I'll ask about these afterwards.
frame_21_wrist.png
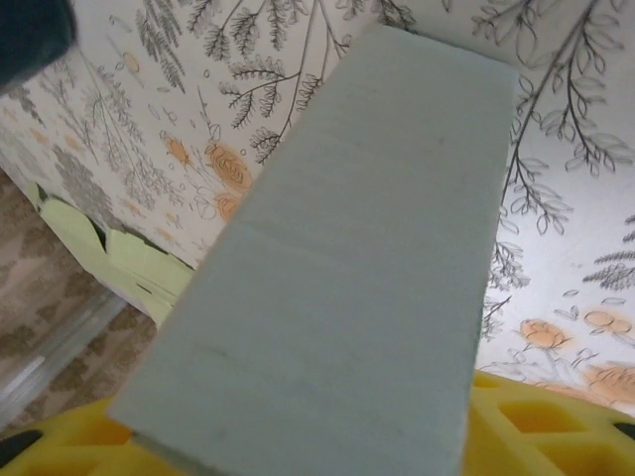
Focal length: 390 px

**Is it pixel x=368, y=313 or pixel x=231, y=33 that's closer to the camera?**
pixel x=368, y=313

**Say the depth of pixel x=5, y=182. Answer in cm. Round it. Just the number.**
51

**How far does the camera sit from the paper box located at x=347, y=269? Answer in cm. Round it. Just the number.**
6

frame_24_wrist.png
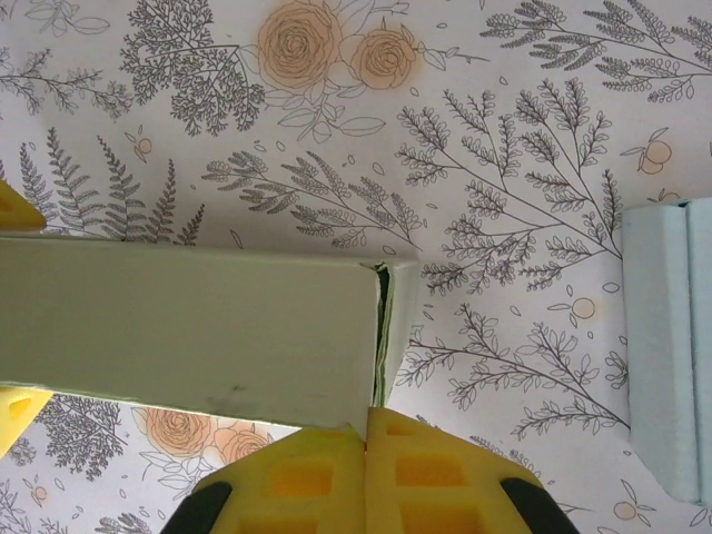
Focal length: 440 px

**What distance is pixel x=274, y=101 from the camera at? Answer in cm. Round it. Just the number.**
20

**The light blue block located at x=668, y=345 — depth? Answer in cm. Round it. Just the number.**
14

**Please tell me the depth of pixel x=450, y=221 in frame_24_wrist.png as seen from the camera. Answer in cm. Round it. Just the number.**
19

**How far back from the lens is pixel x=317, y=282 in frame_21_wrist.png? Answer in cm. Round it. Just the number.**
6

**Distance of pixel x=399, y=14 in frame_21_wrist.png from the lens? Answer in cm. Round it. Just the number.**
10

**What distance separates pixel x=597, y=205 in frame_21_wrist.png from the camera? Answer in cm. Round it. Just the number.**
11

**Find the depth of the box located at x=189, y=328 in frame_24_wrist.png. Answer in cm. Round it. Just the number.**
9

